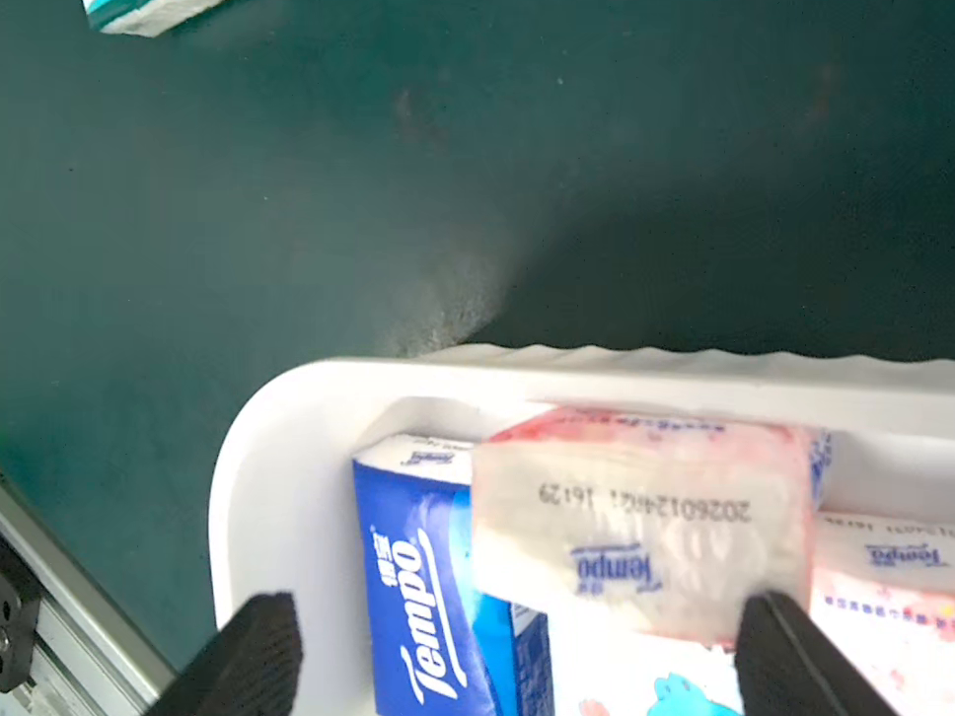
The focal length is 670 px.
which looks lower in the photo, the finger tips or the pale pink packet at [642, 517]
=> the finger tips
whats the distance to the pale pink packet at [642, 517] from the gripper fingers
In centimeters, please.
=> 2.7
